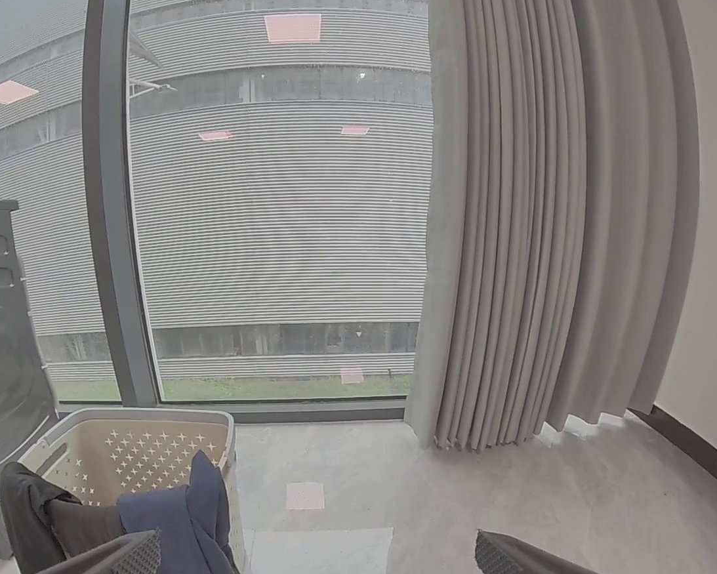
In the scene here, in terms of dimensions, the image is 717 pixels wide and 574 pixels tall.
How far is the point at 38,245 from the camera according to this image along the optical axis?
0.963 meters

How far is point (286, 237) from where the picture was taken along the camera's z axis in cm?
112.7

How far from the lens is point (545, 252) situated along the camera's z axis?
0.946 m

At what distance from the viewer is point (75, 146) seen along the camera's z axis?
93.0cm

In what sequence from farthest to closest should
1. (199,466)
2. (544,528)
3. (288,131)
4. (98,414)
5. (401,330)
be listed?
(401,330)
(288,131)
(544,528)
(98,414)
(199,466)

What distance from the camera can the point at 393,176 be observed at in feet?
3.725

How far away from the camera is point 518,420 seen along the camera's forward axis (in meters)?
1.031

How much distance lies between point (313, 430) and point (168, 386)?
23.72 inches

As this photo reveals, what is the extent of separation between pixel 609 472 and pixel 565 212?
2.723 feet

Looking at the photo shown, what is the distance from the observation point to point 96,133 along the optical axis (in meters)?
0.836

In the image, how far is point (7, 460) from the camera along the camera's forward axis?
1.546 feet

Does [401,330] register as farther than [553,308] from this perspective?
Yes

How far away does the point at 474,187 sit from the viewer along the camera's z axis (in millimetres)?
888

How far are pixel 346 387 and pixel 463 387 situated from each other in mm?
470

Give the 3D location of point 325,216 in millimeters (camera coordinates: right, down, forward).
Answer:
(-103, -234, 1130)

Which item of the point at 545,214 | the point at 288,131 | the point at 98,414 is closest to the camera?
the point at 98,414

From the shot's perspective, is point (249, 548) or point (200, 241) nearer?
point (249, 548)

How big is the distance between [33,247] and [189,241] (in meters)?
0.656

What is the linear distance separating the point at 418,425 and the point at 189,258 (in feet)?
3.129

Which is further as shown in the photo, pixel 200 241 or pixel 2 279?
pixel 200 241

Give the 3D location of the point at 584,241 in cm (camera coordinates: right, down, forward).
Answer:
(70.7, -16.9, 100.5)

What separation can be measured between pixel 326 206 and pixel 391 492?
893mm

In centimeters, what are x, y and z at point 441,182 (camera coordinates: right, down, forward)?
(22.7, -28.7, 93.4)
